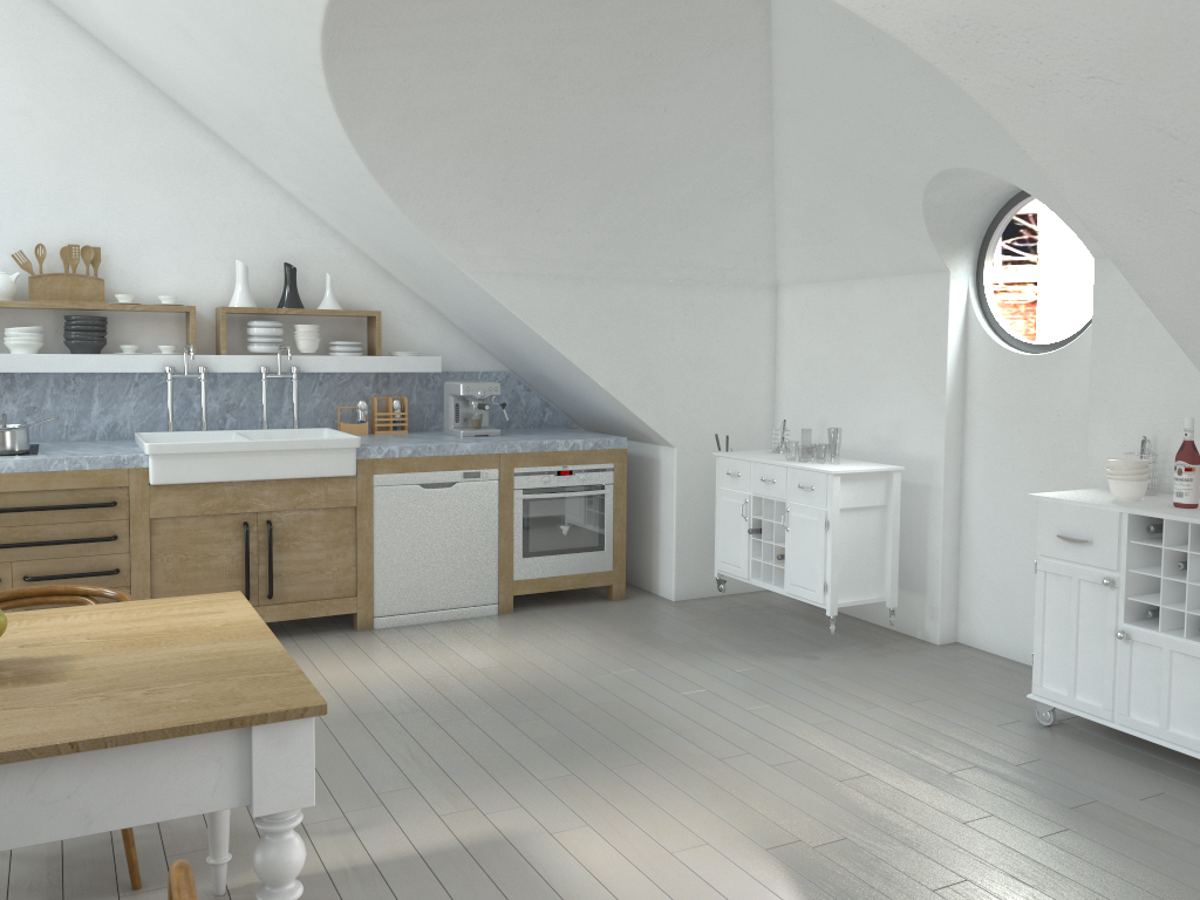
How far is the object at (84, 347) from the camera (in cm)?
547.5
